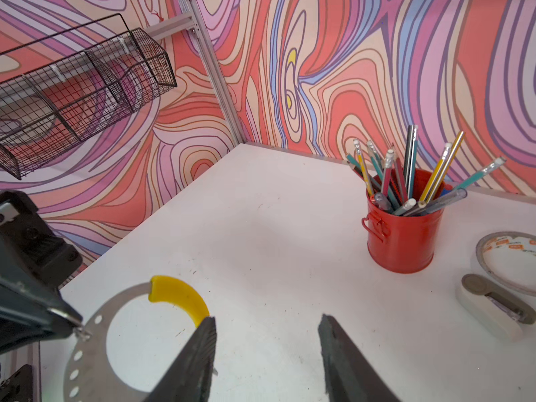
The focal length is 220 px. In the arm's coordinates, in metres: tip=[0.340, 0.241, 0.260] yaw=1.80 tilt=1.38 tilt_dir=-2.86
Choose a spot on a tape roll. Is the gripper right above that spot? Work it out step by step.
Tape roll: at (530, 265)
Going straight down, the gripper lands: below the picture
Gap right in the picture ≈ 0.294 m
Gap up in the picture ≈ 0.135 m
Picture right, in the arm's axes = (cos(yaw), sin(yaw)) = (cos(1.80), sin(1.80)) = (-0.227, 0.974)
Picture up, in the arm's axes = (-sin(yaw), cos(yaw)) = (-0.974, -0.227)
Move = gap right × picture right + gap up × picture up = 0.294 × (-0.227, 0.974) + 0.135 × (-0.974, -0.227) = (-0.198, 0.256) m
New position = tip + move = (0.340, 0.241) + (-0.198, 0.256) = (0.142, 0.497) m
Distance to move = √((-0.198)² + 0.256²) = 0.324 m
Lined up (within 0.02 m)? 0.324 ≥ 0.02, so no
